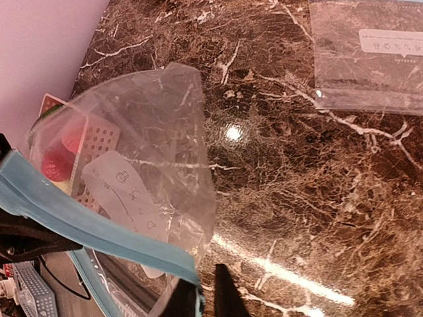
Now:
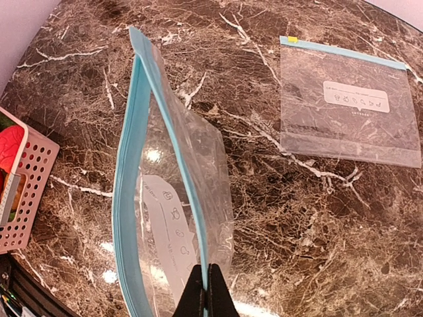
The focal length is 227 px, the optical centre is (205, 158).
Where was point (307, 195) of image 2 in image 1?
[349, 155]
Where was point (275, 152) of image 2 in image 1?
[312, 110]
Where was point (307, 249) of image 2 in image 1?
[349, 216]
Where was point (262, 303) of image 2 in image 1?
[300, 273]
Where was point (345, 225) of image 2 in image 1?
[394, 190]
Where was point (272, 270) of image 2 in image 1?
[311, 237]
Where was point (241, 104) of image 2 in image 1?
[275, 65]
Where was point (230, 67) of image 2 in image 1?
[261, 32]
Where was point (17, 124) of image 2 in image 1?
[81, 114]
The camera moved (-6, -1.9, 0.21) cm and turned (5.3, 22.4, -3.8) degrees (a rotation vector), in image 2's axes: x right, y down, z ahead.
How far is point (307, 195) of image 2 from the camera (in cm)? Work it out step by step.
Same point in image 1: (349, 155)
Lens distortion: too large to triangulate
Depth by eye ≈ 25.0 cm
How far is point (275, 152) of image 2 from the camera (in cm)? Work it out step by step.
Same point in image 1: (312, 110)
Lens distortion: too large to triangulate
Depth by eye ≈ 26.5 cm
